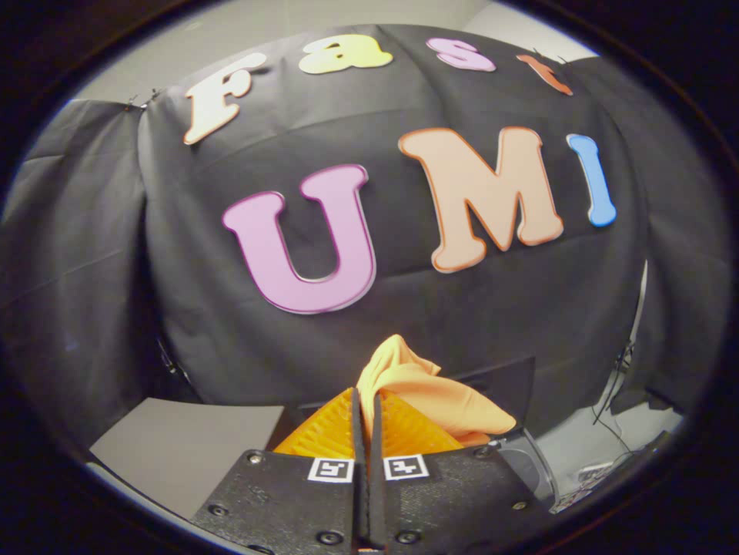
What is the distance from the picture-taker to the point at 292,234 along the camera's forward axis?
481 mm

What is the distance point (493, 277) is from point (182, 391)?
941mm

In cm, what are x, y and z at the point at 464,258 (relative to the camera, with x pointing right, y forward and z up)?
(19.1, 48.3, 4.5)

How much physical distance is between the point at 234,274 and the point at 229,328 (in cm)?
15.6

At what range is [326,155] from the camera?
17.36 inches

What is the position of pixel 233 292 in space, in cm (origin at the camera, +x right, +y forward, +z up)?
(-30.7, 51.2, -3.6)

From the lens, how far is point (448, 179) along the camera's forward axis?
17.66 inches

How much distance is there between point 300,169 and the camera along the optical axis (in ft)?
1.472

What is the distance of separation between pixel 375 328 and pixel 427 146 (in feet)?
1.463

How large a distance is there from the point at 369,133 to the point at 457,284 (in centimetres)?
39.5

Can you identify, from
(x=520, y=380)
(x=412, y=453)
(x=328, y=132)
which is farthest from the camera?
(x=328, y=132)

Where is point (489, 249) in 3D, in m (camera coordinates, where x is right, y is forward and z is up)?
(0.249, 0.483, 0.069)

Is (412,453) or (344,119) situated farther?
(344,119)

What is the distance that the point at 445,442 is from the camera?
7.3 cm

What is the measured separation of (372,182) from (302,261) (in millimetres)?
225

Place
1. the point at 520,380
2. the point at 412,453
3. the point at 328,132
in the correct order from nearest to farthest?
the point at 412,453
the point at 520,380
the point at 328,132

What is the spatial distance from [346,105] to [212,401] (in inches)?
37.90

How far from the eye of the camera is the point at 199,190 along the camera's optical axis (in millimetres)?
465

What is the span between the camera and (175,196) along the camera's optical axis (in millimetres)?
469

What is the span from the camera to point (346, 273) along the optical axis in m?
0.492

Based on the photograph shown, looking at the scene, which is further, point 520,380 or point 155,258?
point 155,258

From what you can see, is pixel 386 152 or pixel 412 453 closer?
pixel 412 453

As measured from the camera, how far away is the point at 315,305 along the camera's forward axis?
50.8cm
